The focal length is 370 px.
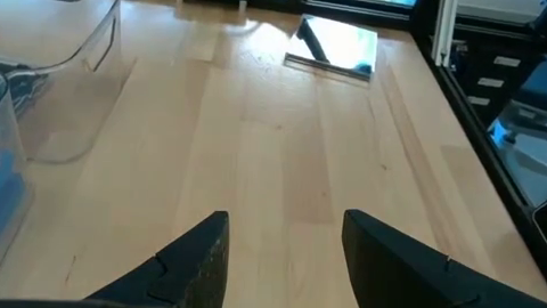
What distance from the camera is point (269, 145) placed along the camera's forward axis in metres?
0.398

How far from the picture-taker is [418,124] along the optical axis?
1.574 ft

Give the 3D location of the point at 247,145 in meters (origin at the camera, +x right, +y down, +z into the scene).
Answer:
(-0.028, -0.009, 0.391)

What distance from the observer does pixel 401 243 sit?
0.270 feet

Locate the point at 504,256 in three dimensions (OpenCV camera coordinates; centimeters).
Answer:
(21.1, 9.4, 35.3)

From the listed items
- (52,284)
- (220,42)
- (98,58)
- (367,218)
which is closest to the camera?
(367,218)

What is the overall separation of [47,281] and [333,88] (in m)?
0.395

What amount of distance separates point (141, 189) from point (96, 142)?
0.079m

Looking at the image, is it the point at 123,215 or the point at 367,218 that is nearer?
the point at 367,218

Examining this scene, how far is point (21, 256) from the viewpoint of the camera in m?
0.258

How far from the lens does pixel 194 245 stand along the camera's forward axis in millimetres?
78

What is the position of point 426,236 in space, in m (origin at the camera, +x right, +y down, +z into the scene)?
(0.140, 0.076, 0.350)

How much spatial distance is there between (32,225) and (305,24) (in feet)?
1.639

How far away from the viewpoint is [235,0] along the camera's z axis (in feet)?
2.041

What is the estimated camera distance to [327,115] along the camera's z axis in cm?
45.8

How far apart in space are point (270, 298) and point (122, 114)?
0.250m

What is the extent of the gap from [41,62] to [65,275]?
29.8 cm

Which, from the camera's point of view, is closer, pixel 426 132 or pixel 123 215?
pixel 123 215

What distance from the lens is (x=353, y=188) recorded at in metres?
0.377

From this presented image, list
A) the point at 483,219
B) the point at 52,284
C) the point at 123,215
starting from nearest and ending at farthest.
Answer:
the point at 52,284 < the point at 123,215 < the point at 483,219

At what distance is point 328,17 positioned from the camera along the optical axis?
65.9cm

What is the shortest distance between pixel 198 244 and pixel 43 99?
0.393 m
